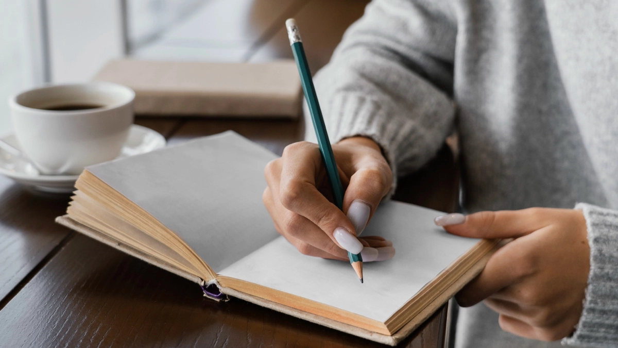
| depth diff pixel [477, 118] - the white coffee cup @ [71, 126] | 17.4 centimeters. |
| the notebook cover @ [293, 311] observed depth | 42.9 centimeters. |
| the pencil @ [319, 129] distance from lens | 48.2 centimeters. |
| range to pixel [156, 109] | 79.9 centimeters. |
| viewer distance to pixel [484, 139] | 74.6 centimeters. |
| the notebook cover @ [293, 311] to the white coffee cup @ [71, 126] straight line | 25.9 centimeters. |
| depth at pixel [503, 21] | 72.9 centimeters. |
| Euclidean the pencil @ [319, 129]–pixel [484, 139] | 31.4 centimeters. |
